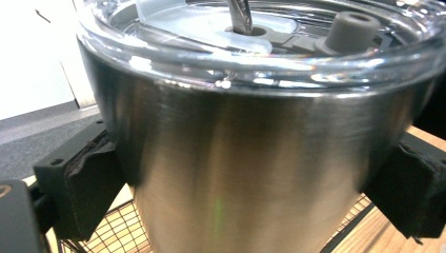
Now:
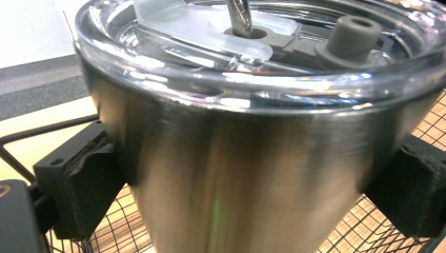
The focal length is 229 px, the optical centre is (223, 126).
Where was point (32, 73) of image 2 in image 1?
[30, 121]
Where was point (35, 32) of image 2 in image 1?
[35, 84]
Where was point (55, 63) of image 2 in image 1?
[52, 111]
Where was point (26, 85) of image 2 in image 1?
[24, 134]
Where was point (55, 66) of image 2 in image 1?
[52, 114]
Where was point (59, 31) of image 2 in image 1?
[57, 81]
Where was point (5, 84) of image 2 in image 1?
[4, 135]
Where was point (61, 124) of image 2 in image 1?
hidden
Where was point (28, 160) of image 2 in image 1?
hidden
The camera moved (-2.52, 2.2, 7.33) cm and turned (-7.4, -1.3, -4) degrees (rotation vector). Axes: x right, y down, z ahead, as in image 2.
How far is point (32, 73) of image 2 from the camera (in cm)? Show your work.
Same point in image 1: (30, 121)
Lens distortion: small
Without the rotation = (30, 121) rotated by (7.4, 1.3, 4) degrees = (38, 78)
Shift in x = 38 − 32 = 6 px, too small to triangulate
Depth by eye ≈ 137.6 cm
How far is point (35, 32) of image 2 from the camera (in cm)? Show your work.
Same point in image 1: (35, 84)
Lens distortion: small
Without the rotation = (35, 84) rotated by (7.4, 1.3, 4) degrees = (41, 40)
Shift in y = 40 − 32 = 8 px, too small to triangulate
Depth by eye ≈ 128.1 cm
